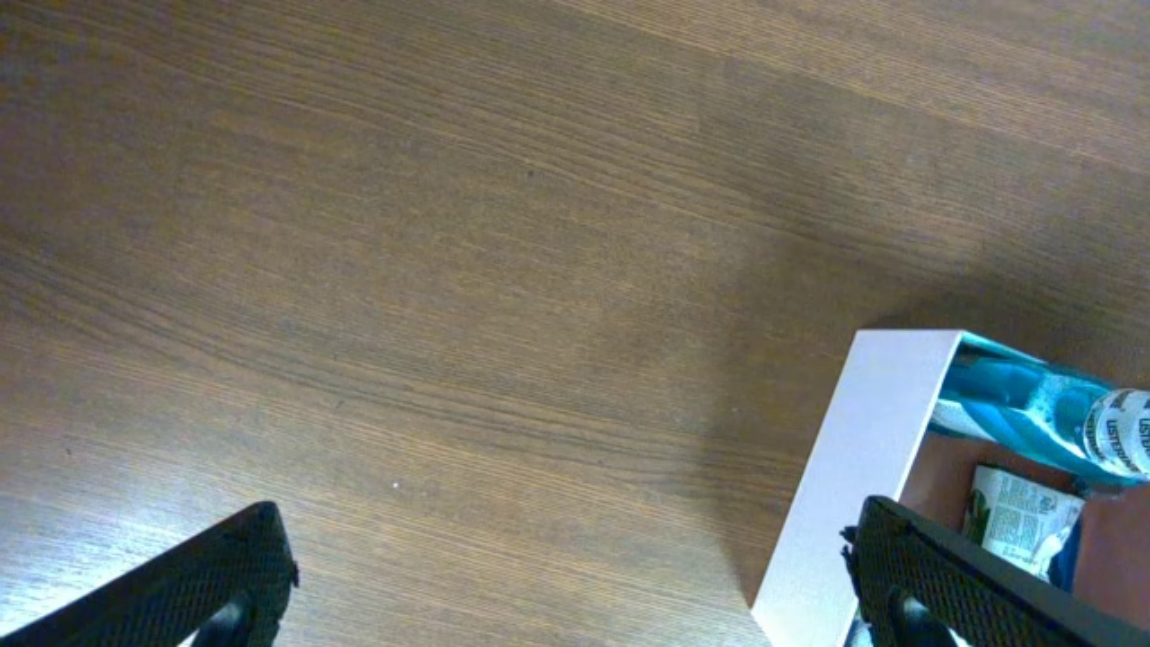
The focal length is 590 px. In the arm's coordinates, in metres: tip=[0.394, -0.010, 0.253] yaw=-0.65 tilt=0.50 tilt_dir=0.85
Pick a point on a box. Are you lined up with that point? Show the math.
Box: pixel (845, 486)
Going straight down, the gripper lands at: (556, 398)
Error right in the picture ≈ 0.156 m
Error up in the picture ≈ -0.042 m
Picture right, in the arm's axes = (cos(yaw), sin(yaw)) = (cos(-0.65), sin(-0.65)) = (0.796, -0.605)
Picture up, in the arm's axes = (-sin(yaw), cos(yaw)) = (0.605, 0.796)
Move = error right · picture right + error up · picture up = 0.156 · (0.796, -0.605) + (-0.042) · (0.605, 0.796) = (0.099, -0.128) m
Goal = tip + move = (0.394, -0.010) + (0.099, -0.128) = (0.493, -0.138) m
Length of the move = √(0.099² + (-0.128)²) = 0.162 m
Lined up (within 0.02 m)? 0.162 ≥ 0.02, so no
